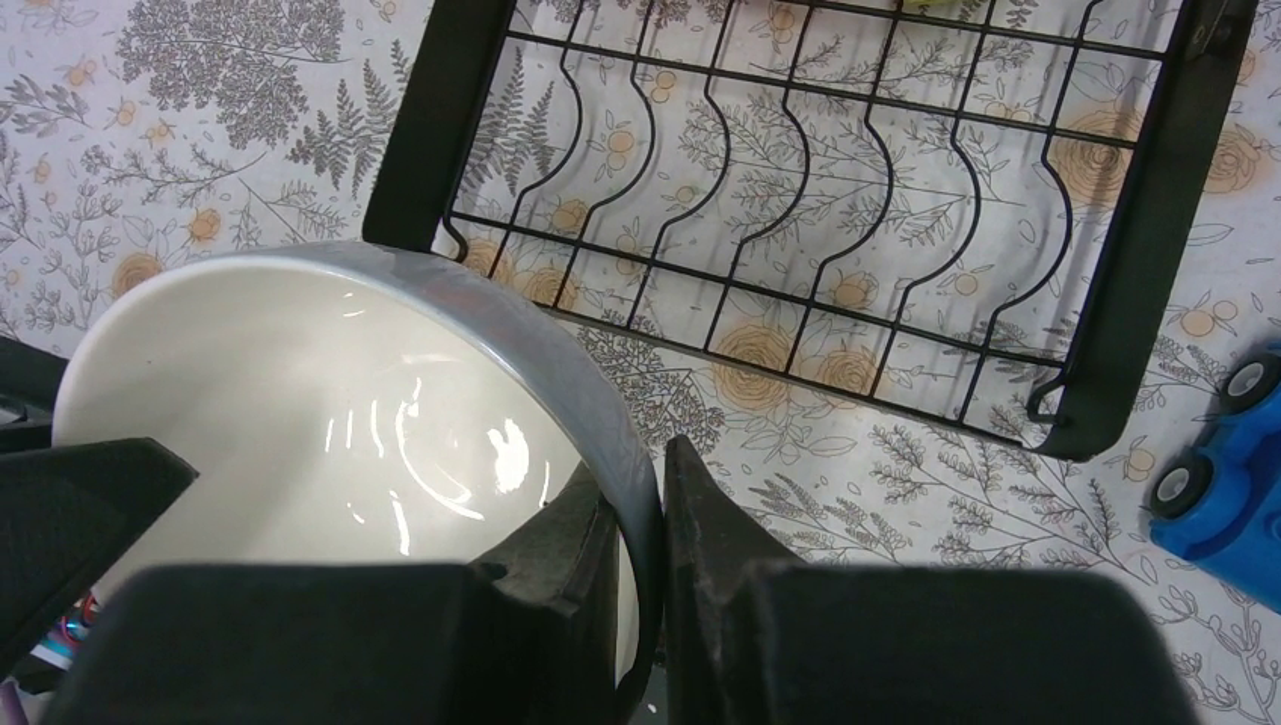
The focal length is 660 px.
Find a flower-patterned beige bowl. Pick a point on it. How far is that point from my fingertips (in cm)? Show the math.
Where the fingertips would meet: at (643, 450), depth ≈ 14.9 cm
Flower-patterned beige bowl: at (379, 404), depth ≈ 15.8 cm
Forward = object depth − fingertip depth = 15.8 − 14.9 = 0.9 cm
Right of the fingertips ≈ -6.4 cm
Down from the fingertips ≈ -1.0 cm
Distance = √(forward² + right² + down²) = √(0.9² + (-6.4)² + (-1.0)²) = 6.5 cm
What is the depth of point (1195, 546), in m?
0.239
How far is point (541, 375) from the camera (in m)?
0.095
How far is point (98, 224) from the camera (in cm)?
38.8
